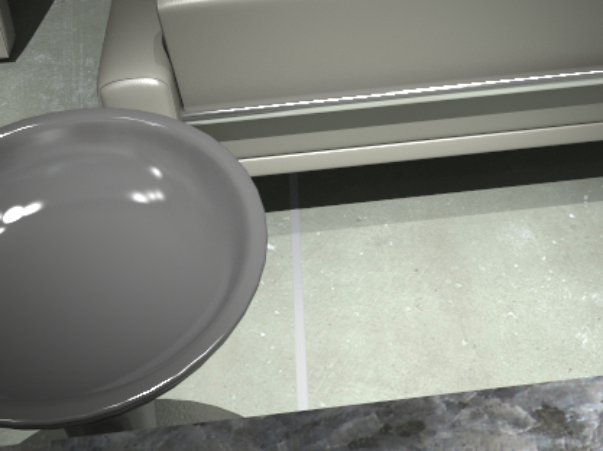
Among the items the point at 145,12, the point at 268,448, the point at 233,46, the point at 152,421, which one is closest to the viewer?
the point at 268,448

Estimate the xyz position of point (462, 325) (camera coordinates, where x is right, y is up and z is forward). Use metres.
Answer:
(0.34, -0.21, 2.67)

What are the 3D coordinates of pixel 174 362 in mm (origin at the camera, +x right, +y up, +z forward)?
(-135, -146, 1389)

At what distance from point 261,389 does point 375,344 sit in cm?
26

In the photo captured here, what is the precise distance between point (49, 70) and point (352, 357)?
163 cm

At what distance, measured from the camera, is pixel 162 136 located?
162cm

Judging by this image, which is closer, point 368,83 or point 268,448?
point 268,448

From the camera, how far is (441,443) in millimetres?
1018

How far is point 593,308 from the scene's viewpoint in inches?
105

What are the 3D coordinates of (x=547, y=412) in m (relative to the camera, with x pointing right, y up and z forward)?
(0.20, -0.15, 1.03)

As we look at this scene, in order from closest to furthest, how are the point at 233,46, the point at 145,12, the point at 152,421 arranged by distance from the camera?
the point at 152,421, the point at 233,46, the point at 145,12

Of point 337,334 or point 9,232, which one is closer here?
point 9,232

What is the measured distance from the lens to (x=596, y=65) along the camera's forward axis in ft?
8.73

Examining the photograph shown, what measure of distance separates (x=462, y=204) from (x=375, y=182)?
240mm

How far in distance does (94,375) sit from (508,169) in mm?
1910

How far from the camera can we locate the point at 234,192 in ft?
5.06

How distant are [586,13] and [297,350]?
2.97 feet

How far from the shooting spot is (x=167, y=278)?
5.08 feet

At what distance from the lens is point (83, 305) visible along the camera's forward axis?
5.01 ft

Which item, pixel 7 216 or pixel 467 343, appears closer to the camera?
pixel 7 216

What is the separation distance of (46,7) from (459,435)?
342 centimetres

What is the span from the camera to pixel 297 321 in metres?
2.75

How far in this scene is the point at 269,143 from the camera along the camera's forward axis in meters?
2.81
